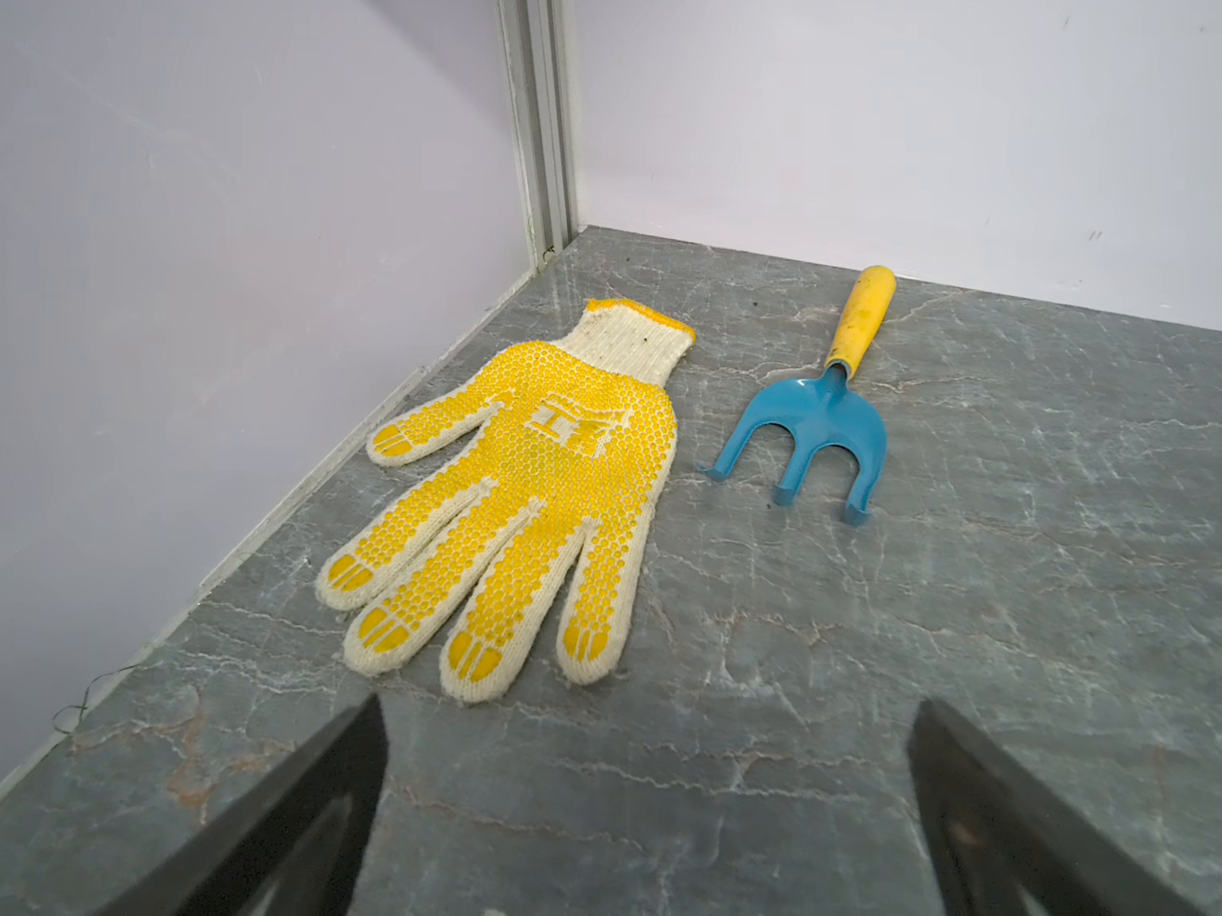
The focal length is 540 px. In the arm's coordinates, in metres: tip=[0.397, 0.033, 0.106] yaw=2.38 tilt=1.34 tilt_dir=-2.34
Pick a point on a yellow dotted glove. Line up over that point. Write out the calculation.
Yellow dotted glove: at (515, 492)
Going straight down, the gripper lands at: (631, 879)
Gap right in the image ≈ -0.053 m
Gap up in the image ≈ 0.136 m
Image right, in the arm's axes = (cos(yaw), sin(yaw)) = (cos(2.38), sin(2.38)) = (-0.724, 0.690)
Image up, in the arm's axes = (-sin(yaw), cos(yaw)) = (-0.690, -0.724)
Move = gap right * image right + gap up * image up = -0.053 * (-0.724, 0.690) + 0.136 * (-0.690, -0.724) = (-0.055, -0.135) m
New position = tip + move = (0.397, 0.033) + (-0.055, -0.135) = (0.342, -0.102) m
Length of the move = sqrt((-0.055)^2 + (-0.135)^2) = 0.146 m
Lined up already (within 0.02 m)? 0.146 >= 0.02, so no
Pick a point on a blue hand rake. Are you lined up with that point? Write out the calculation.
Blue hand rake: at (821, 424)
Going straight down, the gripper lands at: (631, 879)
Gap right in the image ≈ 0.098 m
Gap up in the image ≈ 0.171 m
Image right, in the arm's axes = (cos(yaw), sin(yaw)) = (cos(2.38), sin(2.38)) = (-0.724, 0.690)
Image up, in the arm's axes = (-sin(yaw), cos(yaw)) = (-0.690, -0.724)
Move = gap right * image right + gap up * image up = 0.098 * (-0.724, 0.690) + 0.171 * (-0.690, -0.724) = (-0.189, -0.056) m
New position = tip + move = (0.397, 0.033) + (-0.189, -0.056) = (0.208, -0.023) m
Length of the move = sqrt((-0.189)^2 + (-0.056)^2) = 0.197 m
Lined up (within 0.02 m)? 0.197 >= 0.02, so no
